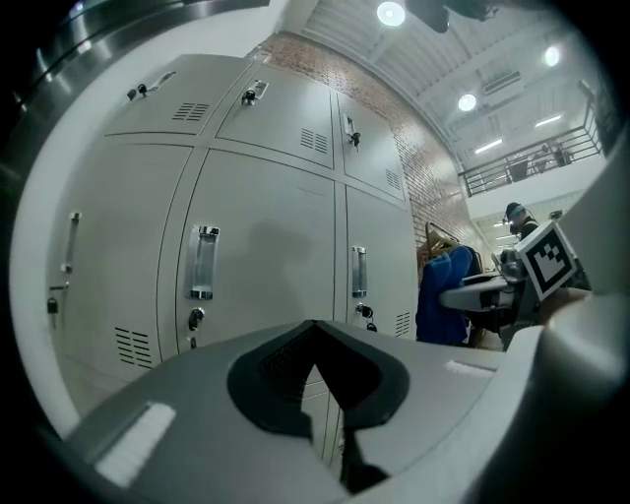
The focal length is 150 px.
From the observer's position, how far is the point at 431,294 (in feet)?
0.59

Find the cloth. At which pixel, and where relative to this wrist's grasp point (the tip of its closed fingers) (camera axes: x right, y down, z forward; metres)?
(430, 303), offset (0.162, 0.026, 0.071)

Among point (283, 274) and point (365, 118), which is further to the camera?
point (365, 118)

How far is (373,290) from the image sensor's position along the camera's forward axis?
32.1 centimetres

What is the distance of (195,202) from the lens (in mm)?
189

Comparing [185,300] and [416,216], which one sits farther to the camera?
[416,216]

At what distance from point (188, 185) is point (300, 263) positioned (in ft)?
0.76

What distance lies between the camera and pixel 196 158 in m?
0.19

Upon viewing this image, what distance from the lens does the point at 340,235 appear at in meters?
0.30

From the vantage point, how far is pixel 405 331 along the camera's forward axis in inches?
14.14

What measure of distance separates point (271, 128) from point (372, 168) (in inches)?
11.70

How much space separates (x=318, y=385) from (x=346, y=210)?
36.6 centimetres

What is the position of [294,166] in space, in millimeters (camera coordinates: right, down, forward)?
(-42, -170, 277)

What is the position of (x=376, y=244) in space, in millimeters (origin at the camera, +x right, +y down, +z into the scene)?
(148, -14, 346)

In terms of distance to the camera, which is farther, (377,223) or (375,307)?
(377,223)

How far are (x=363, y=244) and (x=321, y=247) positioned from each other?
0.11m

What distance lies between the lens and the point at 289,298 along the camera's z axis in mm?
237

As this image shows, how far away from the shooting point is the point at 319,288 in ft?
0.86
